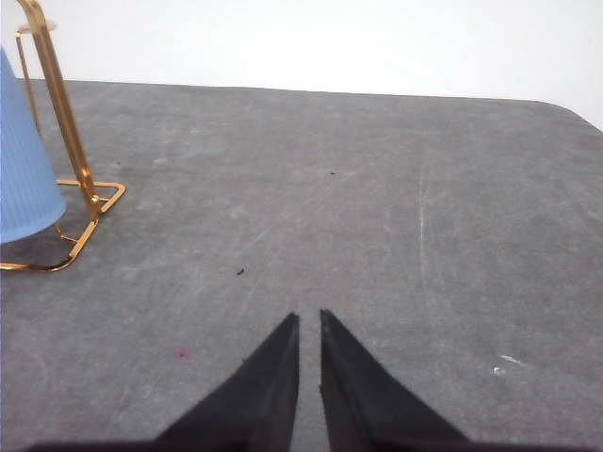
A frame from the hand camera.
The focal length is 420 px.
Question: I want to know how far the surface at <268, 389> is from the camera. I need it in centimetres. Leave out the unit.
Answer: 8.1

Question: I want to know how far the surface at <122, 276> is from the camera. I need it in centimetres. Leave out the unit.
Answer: 30.5

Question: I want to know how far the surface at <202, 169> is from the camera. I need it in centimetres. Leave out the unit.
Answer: 44.6

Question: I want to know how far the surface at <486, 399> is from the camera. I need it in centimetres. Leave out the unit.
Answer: 23.4

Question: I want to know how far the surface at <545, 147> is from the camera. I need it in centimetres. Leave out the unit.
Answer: 53.6

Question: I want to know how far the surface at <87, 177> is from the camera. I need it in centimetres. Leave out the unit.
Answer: 33.6

